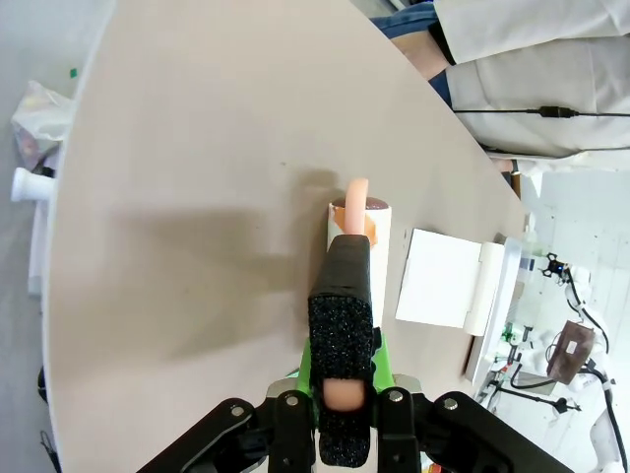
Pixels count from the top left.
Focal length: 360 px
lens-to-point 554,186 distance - 315.9 cm
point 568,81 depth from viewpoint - 45.6 cm
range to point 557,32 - 37.6 cm
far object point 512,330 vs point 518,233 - Point 512,330
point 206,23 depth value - 16.0 cm
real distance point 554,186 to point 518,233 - 293.8 cm
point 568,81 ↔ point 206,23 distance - 59.4 cm
